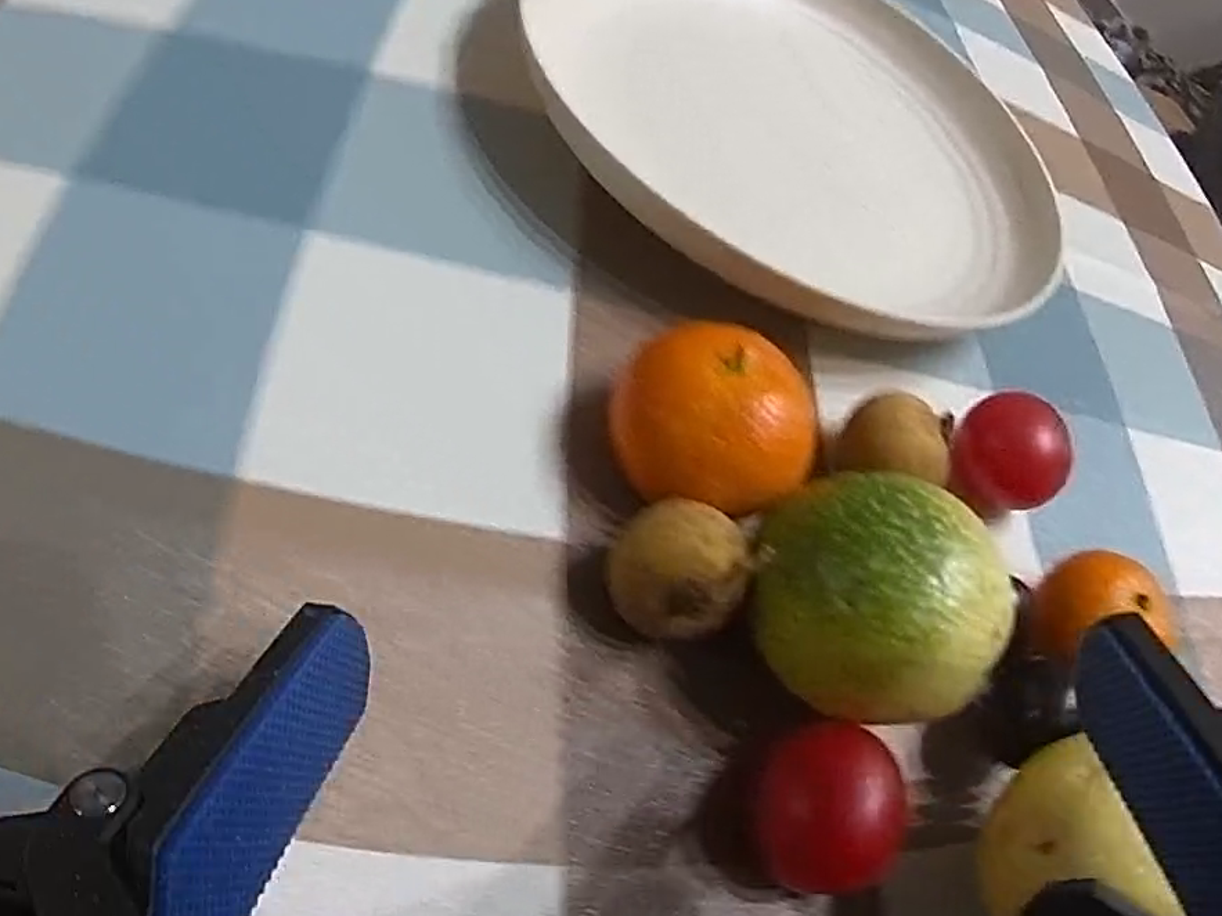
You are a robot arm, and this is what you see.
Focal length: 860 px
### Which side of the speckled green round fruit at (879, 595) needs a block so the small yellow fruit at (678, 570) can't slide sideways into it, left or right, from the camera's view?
Left

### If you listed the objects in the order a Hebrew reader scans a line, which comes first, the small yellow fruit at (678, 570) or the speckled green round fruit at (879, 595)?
The speckled green round fruit

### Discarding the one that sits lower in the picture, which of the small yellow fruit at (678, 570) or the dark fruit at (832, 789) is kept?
The small yellow fruit

